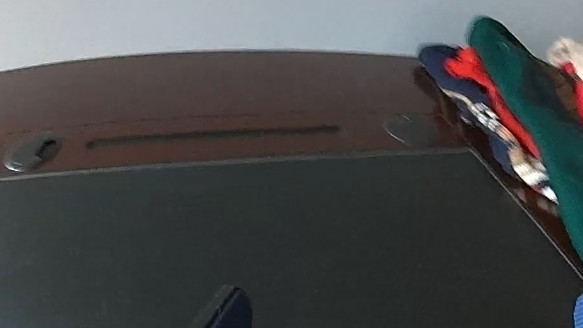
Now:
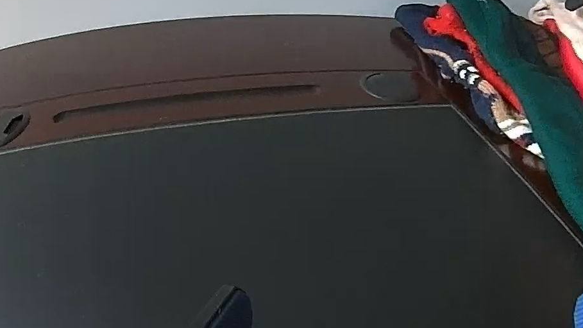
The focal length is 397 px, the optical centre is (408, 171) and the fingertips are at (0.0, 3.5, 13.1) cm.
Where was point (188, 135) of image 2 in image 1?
[218, 171]
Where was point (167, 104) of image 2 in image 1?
[199, 140]
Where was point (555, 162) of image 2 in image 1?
[568, 207]
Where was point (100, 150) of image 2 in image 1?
[132, 181]
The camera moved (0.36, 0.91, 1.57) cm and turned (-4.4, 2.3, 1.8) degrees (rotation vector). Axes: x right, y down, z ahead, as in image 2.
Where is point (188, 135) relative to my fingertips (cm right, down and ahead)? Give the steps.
Match in image 1: (218, 171)
Lens distortion: too large to triangulate
Depth ≈ 22.3 cm
Right of the camera ≈ -14.0 cm
Down from the camera ≈ -2.3 cm
Offset = (right, down, depth) - fingertips = (-14.0, -2.3, 22.3) - (0.0, 3.5, 13.1) = (-14.0, -5.8, 9.2) cm
Between the fingers? no
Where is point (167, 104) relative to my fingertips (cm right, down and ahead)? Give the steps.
Match in image 1: (199, 140)
Lens distortion: too large to triangulate
Depth ≈ 24.2 cm
Right of the camera ≈ -17.2 cm
Down from the camera ≈ -4.7 cm
Offset = (right, down, depth) - fingertips = (-17.2, -4.7, 24.2) - (0.0, 3.5, 13.1) = (-17.2, -8.2, 11.1) cm
Between the fingers? no
